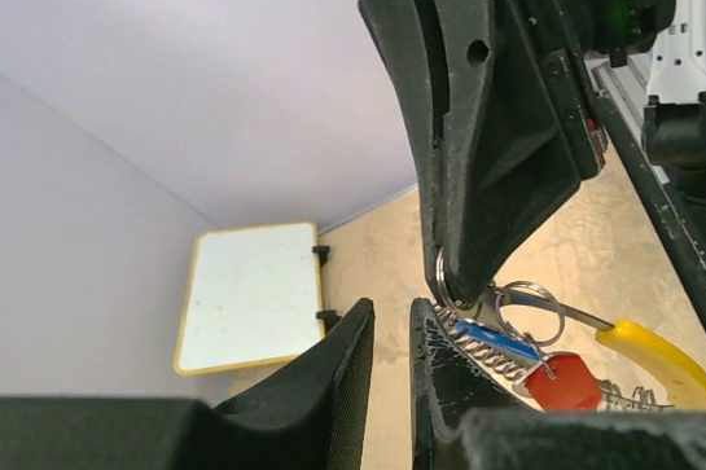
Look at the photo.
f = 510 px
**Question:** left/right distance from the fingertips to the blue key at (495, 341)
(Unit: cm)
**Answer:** right 3.1

